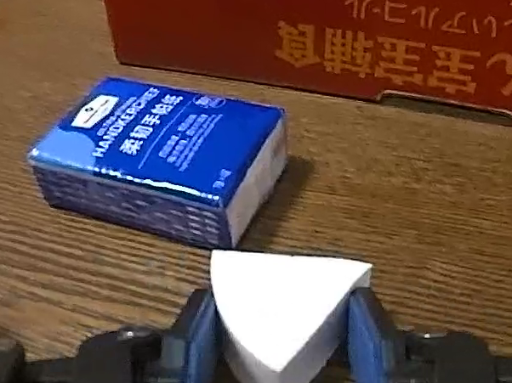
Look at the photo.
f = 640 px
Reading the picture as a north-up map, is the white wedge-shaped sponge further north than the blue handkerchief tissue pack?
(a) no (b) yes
(a)
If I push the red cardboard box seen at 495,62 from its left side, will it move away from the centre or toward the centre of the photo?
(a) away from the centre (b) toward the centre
(a)
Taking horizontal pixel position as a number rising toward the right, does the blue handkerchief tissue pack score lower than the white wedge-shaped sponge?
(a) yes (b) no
(a)
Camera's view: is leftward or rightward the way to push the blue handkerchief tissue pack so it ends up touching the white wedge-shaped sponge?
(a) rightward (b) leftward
(a)
